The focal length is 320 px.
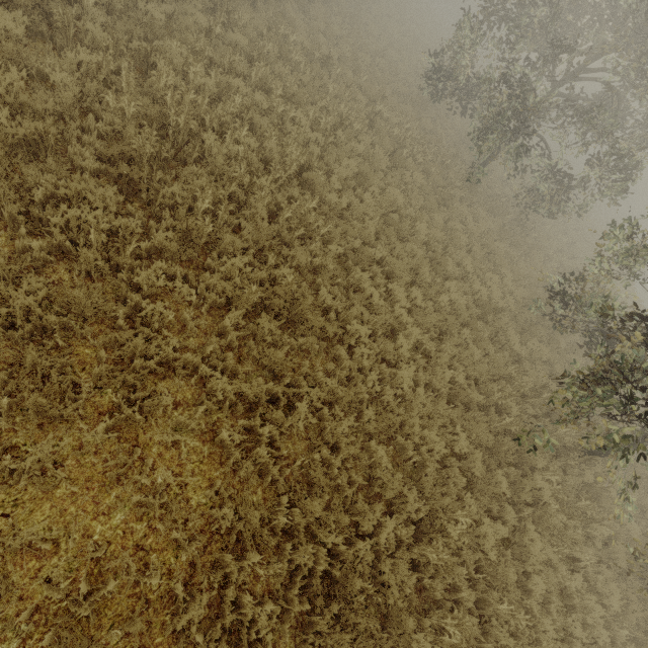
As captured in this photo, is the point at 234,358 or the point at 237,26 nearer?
the point at 234,358

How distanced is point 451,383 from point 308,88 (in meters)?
10.6

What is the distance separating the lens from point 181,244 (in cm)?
552

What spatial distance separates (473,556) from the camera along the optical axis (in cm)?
598

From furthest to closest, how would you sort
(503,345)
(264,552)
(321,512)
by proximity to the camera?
(503,345) → (321,512) → (264,552)

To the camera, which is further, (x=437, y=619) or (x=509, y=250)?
(x=509, y=250)

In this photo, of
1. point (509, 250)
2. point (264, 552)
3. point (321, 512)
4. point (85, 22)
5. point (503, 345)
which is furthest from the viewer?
point (509, 250)

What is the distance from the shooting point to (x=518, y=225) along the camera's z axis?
659 inches

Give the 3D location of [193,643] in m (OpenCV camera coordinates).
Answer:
(-1.50, 3.69, 3.75)

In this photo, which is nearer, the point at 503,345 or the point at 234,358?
the point at 234,358

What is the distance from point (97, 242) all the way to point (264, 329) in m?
2.85

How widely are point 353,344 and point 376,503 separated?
2871 mm

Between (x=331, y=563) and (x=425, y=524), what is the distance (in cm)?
199

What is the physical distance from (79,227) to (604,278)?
1435 centimetres

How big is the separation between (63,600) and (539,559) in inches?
308

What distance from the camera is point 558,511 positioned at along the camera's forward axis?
290 inches

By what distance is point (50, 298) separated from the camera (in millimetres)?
4570

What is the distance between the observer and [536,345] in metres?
11.2

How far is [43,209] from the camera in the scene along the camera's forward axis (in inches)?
198

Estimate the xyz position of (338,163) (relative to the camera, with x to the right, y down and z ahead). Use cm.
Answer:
(45, -497, 1004)

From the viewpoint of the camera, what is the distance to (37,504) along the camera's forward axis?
3.60 meters

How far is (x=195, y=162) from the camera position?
22.5 ft

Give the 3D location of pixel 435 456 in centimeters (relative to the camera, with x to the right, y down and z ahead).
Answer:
(223, 263, 646)
